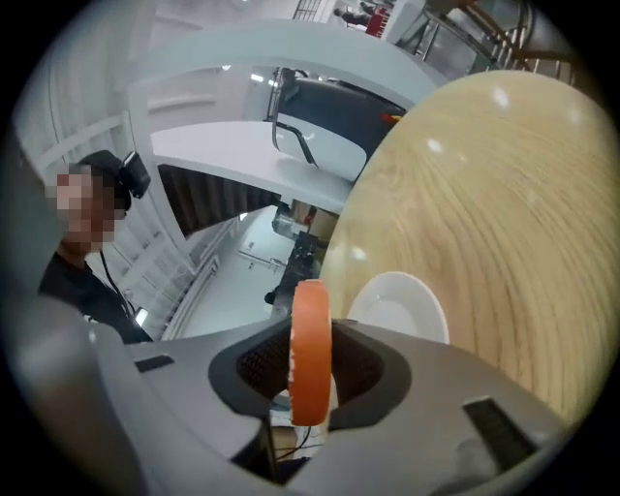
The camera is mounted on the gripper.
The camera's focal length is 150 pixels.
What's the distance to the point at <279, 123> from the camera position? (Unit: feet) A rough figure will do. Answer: 3 feet
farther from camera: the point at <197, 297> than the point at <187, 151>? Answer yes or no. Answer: yes
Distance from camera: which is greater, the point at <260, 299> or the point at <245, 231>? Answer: the point at <245, 231>
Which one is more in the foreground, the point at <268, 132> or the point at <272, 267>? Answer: the point at <268, 132>
